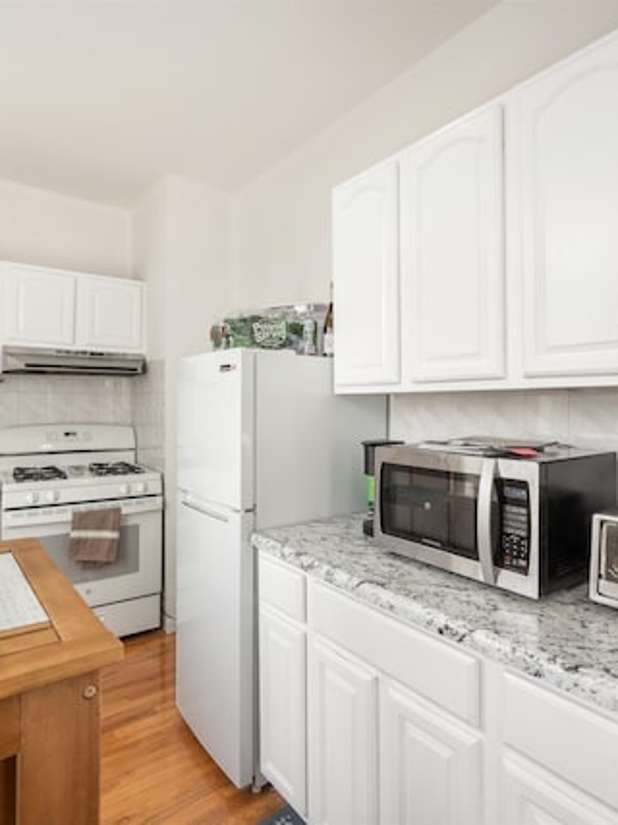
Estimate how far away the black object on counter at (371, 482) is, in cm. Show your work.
Opposite edges: (395, 439), (364, 535)
True size ≈ 35.3 cm
Size in the image = √((395 - 364)² + (535 - 439)²) = 101 px
Focal length ≈ 510 px
Depth = focal length × true size / size in the image = 510 × 35.3 / 101 = 178.2 cm
